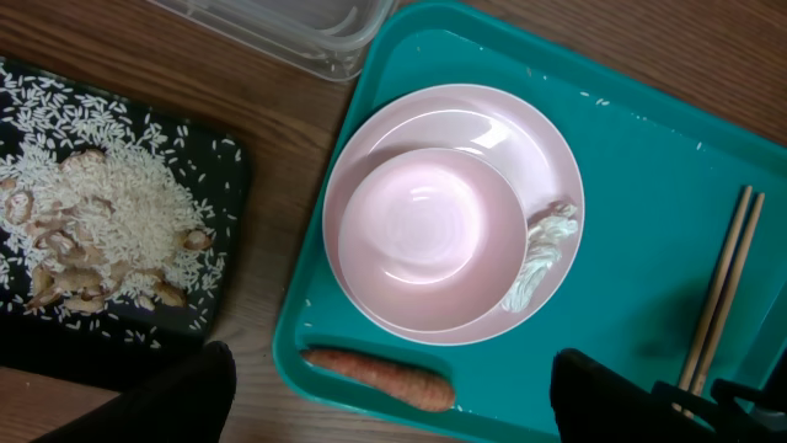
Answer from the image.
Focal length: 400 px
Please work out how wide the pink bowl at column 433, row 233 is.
12.4 centimetres
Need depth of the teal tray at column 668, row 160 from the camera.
30.8 centimetres
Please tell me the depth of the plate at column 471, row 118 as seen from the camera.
27.5 centimetres
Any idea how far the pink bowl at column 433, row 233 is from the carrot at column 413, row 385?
11.8 centimetres
